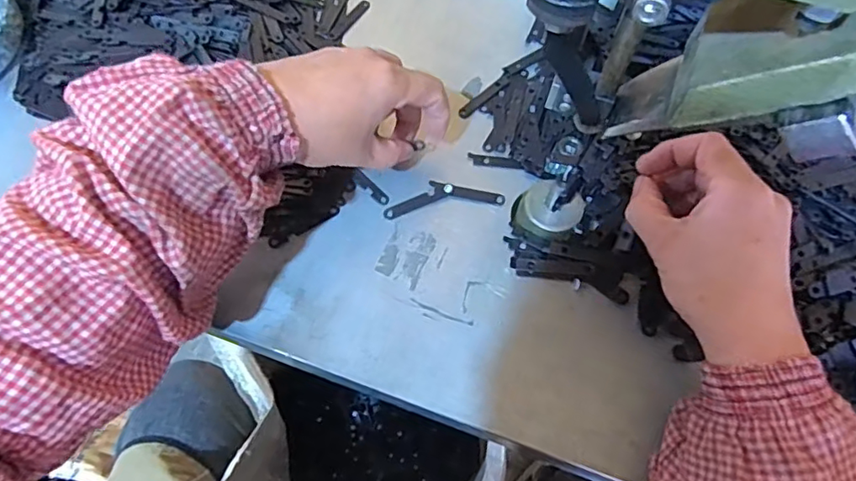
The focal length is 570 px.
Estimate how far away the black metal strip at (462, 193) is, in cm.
40.2
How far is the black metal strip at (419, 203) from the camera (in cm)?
39.7
